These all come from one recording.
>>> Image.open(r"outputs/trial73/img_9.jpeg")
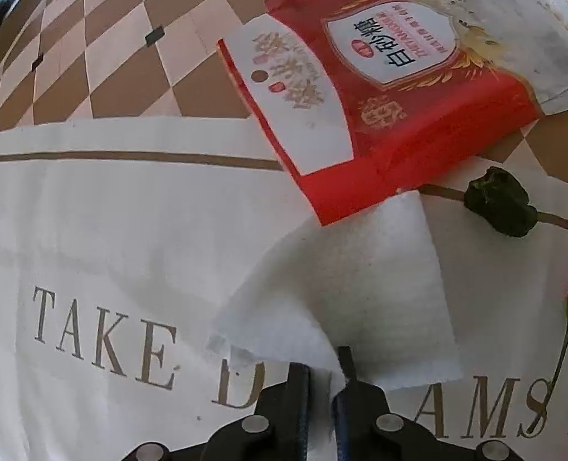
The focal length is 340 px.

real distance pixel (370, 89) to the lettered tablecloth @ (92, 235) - 17.4 cm
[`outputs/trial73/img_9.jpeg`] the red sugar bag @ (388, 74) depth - 16.5 cm
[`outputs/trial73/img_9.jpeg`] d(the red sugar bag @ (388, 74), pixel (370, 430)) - 16.7 cm
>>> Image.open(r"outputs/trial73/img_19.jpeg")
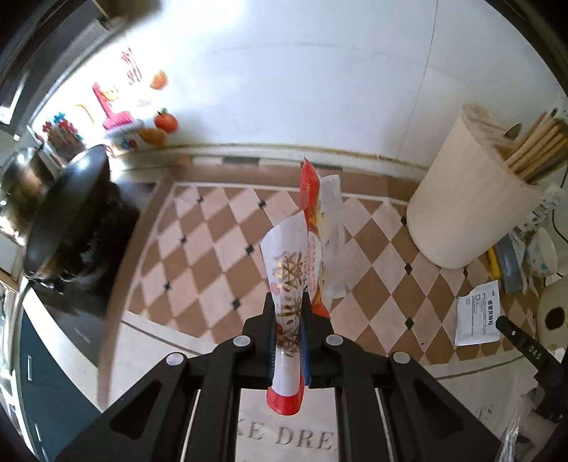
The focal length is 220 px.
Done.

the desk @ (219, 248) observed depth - 40.4 cm
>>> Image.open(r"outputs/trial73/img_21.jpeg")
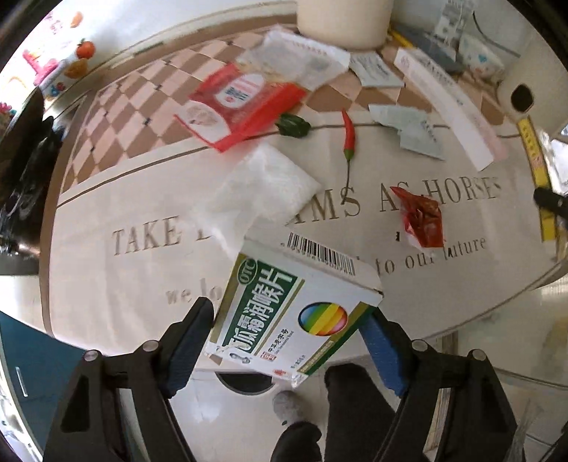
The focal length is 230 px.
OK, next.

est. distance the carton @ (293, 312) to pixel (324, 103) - 28.7 cm
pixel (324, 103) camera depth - 27.8 cm
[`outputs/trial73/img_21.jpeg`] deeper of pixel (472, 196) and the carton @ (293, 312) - pixel (472, 196)
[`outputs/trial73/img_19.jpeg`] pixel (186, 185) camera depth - 49.1 cm
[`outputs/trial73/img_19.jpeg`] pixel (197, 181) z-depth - 49.5 cm
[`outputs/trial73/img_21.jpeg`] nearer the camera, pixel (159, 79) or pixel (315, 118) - pixel (315, 118)
